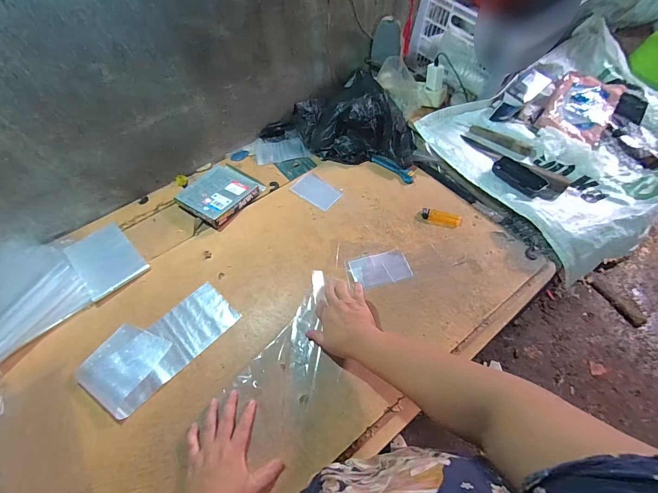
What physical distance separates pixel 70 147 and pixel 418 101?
76.9cm

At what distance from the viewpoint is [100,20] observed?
0.51 metres

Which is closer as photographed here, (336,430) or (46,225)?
(336,430)

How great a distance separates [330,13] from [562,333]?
1.48 meters

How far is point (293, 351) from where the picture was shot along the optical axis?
54.0 cm

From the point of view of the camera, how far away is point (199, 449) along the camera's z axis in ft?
1.49

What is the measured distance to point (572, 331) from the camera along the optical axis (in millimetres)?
1355

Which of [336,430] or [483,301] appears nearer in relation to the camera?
[336,430]

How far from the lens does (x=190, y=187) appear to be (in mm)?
737

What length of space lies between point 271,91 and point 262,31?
130 millimetres

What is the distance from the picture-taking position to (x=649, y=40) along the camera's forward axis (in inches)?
32.59

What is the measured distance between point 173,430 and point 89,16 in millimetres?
660

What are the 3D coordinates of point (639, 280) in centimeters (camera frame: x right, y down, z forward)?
(142.8, 15.4, 145.7)

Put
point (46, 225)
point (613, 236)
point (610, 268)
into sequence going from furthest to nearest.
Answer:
point (610, 268), point (46, 225), point (613, 236)

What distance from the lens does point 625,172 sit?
0.69 m

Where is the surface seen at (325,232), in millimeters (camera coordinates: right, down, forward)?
(-7, -29, 680)

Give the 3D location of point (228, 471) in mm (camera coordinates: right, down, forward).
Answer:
(-138, 308, 434)

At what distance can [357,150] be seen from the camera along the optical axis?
794 mm

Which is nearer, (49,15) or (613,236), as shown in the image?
(49,15)

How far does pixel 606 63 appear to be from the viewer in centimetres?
80.3

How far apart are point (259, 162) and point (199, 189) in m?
0.17

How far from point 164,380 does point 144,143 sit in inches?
19.41

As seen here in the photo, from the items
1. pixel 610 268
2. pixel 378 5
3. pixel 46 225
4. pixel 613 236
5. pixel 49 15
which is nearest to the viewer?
pixel 49 15
